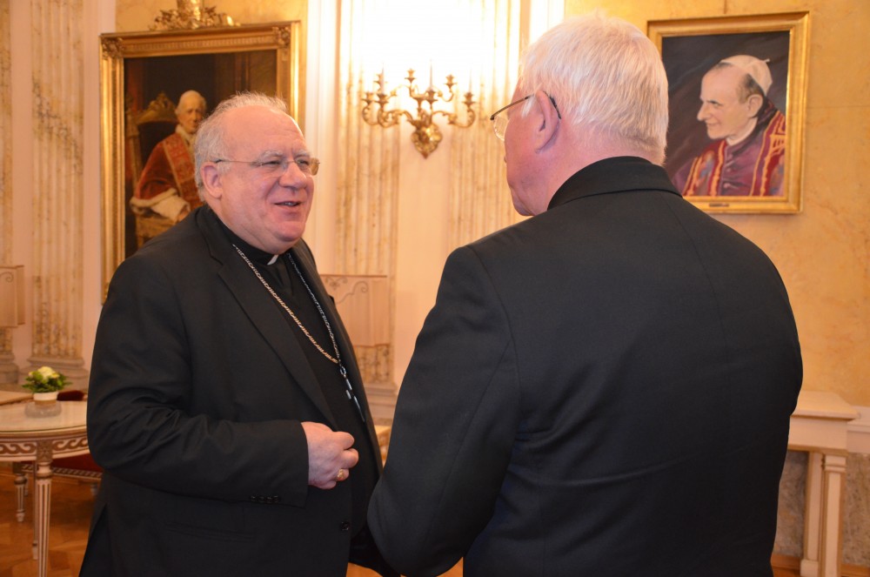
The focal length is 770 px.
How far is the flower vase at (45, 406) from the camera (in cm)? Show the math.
Edges: (25, 406), (61, 406)
Actual span: about 22.3 cm
Apparent span = 61 - 25 = 36 px
Distance = focal length * actual span / apparent span = 770 * 22.3 / 36 = 477.0 cm
